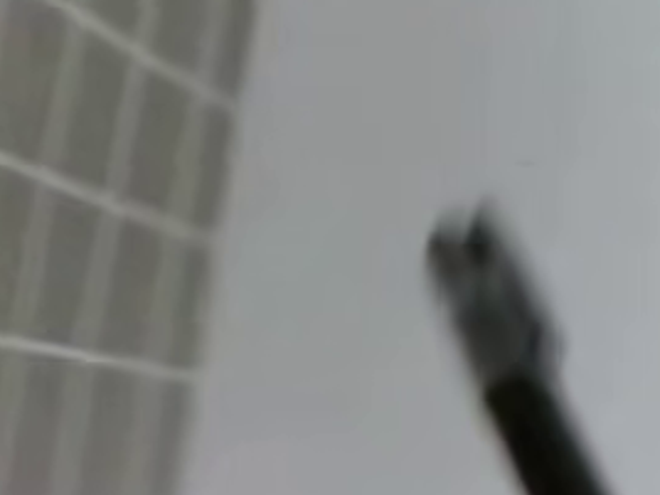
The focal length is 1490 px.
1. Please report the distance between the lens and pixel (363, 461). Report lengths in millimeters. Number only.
508
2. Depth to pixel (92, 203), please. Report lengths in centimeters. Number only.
42.9
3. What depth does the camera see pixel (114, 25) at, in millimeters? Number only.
430
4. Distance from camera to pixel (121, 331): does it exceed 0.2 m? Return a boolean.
True
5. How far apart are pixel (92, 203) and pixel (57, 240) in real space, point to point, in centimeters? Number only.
2.0
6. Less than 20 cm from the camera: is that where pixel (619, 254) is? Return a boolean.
False
